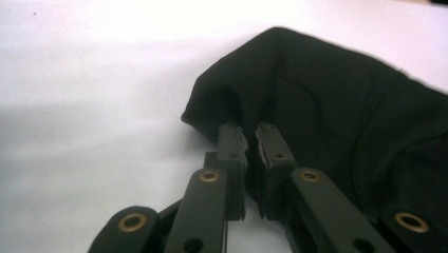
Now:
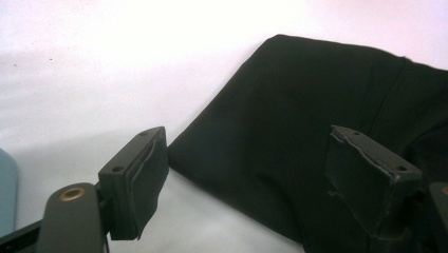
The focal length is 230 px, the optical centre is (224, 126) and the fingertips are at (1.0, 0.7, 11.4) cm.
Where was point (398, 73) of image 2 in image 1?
[393, 85]
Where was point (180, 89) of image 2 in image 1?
[176, 67]
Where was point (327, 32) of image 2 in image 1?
[326, 33]
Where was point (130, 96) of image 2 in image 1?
[122, 68]
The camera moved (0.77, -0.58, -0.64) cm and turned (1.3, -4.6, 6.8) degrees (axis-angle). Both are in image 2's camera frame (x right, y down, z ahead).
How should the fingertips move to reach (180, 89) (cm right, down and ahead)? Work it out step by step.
In image 1: (176, 67)
Lens distortion: small, but there's too little parallax to triangulate reliably
Depth by eye ≈ 16.3 cm
Right of the camera = (x − centre x) × depth / focal length = (180 − 224) × 16.3 / 230 = -3.1 cm
Down from the camera = (y − centre y) × depth / focal length = (89 − 126) × 16.3 / 230 = -2.6 cm
Offset = (right, down, depth) − fingertips = (-3.1, -2.6, 16.3) − (1.0, 0.7, 11.4) = (-4.1, -3.3, 4.9) cm
Is that point where the fingertips would close? no
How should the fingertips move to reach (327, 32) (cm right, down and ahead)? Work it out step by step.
In image 1: (326, 33)
Lens distortion: small
With the camera's turn undone = (326, 33) rotated by (-1.3, 4.6, -6.8) degrees = (336, 23)
Disparity in x = 336 − 327 = 9 px, too small to triangulate
Depth by eye ≈ 23.2 cm
Right of the camera ≈ 10.5 cm
Down from the camera ≈ -9.6 cm
Offset = (right, down, depth) − fingertips = (10.5, -9.6, 23.2) − (1.0, 0.7, 11.4) = (9.5, -10.3, 11.8) cm
Is that point where the fingertips would close? no
